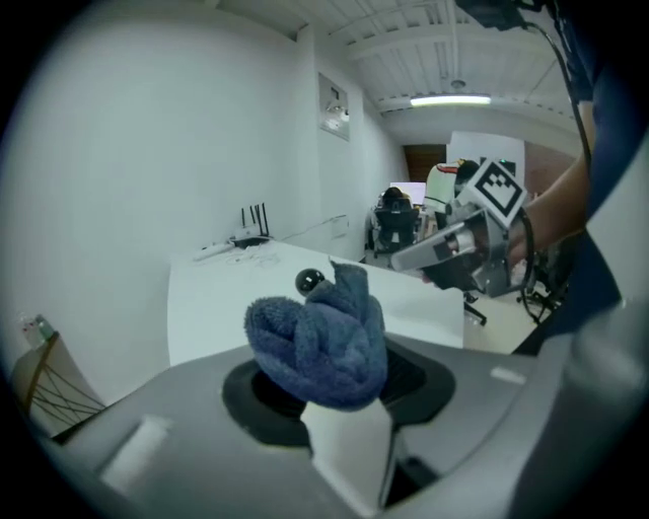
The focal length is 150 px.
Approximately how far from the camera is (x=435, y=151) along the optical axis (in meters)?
3.072

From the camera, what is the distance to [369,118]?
76.87 inches

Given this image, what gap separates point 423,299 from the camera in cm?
33.2

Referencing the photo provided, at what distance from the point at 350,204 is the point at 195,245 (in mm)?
1398

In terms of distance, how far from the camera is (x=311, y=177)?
3.792ft

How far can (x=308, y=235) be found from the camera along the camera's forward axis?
1198 mm

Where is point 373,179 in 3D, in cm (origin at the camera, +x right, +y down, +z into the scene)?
(71.3, -123.9, 226.2)

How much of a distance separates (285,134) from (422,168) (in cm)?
400.1

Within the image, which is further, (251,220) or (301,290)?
(251,220)

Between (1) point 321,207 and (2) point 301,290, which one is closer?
(2) point 301,290

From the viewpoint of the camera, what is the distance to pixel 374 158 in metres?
2.216

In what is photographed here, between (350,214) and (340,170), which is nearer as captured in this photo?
(340,170)

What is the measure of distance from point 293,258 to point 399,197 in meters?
1.450

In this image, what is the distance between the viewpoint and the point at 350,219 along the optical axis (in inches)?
63.58

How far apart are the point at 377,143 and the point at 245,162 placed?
94.52 inches

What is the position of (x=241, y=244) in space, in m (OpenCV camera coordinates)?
(-0.476, -0.065, 0.767)

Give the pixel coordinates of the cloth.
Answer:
(319,340)

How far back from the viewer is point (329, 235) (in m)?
1.370
